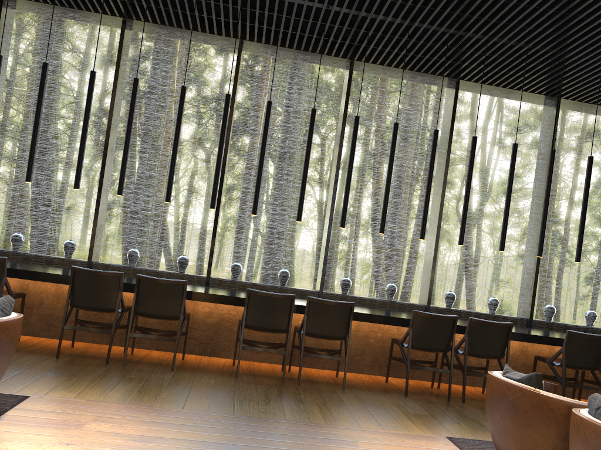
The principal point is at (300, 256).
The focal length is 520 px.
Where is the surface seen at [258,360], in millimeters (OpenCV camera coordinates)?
(-455, 1133, 5631)

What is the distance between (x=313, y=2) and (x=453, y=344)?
13.0ft

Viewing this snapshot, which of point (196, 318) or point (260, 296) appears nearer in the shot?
point (260, 296)

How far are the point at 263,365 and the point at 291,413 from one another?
165cm

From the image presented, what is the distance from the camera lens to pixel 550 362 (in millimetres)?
5395

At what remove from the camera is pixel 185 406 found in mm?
3691

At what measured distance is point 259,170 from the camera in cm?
566

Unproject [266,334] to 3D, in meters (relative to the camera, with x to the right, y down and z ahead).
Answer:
(-0.37, 0.85, 5.64)

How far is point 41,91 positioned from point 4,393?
3362mm

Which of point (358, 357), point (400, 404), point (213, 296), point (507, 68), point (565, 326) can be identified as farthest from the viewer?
point (565, 326)

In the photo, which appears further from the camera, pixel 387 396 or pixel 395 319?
pixel 395 319

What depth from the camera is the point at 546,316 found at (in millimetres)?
7354

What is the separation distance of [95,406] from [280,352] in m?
1.87

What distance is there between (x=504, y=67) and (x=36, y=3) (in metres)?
5.98

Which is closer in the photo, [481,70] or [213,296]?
[213,296]

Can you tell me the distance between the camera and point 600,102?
23.8 feet

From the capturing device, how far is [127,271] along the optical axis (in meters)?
6.71

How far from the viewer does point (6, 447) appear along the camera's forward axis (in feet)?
8.54

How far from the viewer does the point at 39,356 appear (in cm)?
457

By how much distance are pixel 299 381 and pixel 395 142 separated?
2851 mm

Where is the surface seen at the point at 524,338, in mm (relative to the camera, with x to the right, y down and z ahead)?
(2430, 896, 5623)

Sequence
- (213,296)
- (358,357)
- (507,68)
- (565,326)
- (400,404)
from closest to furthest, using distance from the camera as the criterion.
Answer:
(400,404)
(213,296)
(358,357)
(507,68)
(565,326)

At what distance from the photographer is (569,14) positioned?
5161 millimetres
